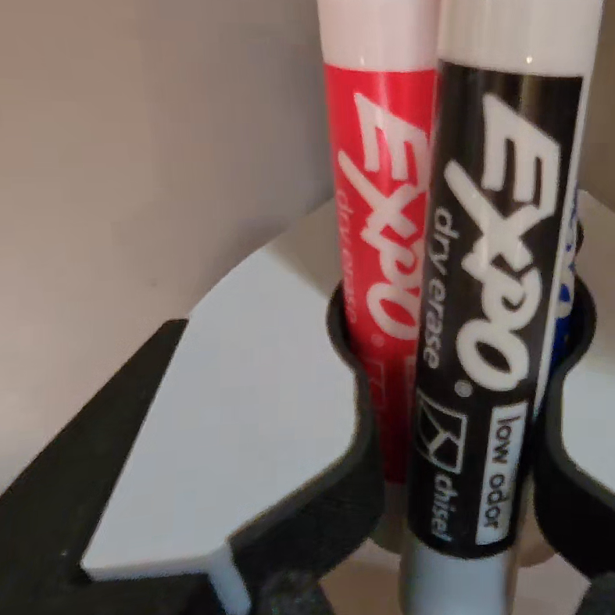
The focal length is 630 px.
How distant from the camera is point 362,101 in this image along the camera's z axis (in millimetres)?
74

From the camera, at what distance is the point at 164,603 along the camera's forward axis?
2.65 inches

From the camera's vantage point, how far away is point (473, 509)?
0.275 ft

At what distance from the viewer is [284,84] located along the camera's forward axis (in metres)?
0.133

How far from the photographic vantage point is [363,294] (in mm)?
89

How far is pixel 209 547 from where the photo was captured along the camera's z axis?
7.0cm

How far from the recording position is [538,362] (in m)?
0.074

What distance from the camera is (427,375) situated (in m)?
0.080
